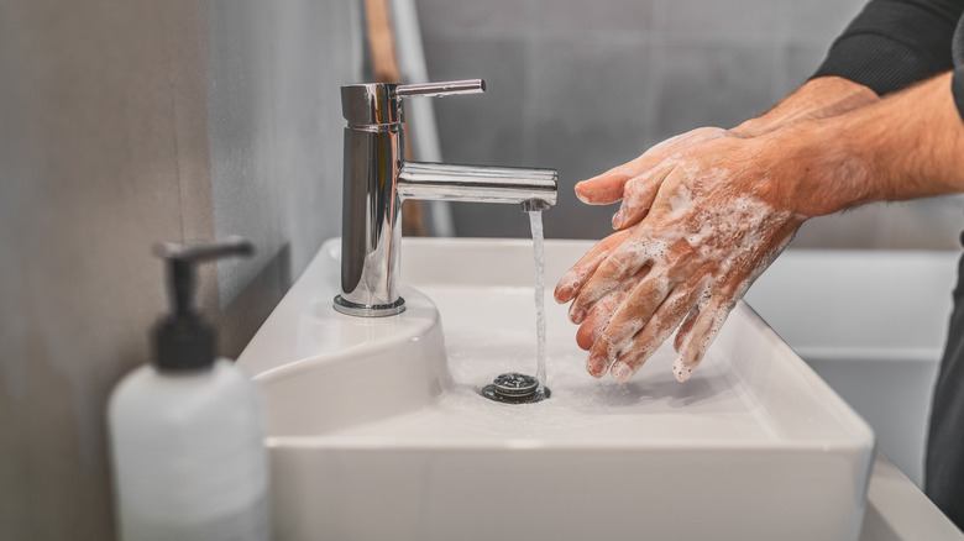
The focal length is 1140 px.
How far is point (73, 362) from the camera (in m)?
0.56
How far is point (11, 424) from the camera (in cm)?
52.3
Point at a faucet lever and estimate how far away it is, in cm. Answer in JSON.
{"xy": [441, 88], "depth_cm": 75.1}
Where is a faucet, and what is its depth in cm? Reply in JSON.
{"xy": [399, 183], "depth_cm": 77.7}
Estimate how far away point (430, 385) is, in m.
0.78
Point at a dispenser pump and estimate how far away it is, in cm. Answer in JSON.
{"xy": [184, 316], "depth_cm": 49.7}
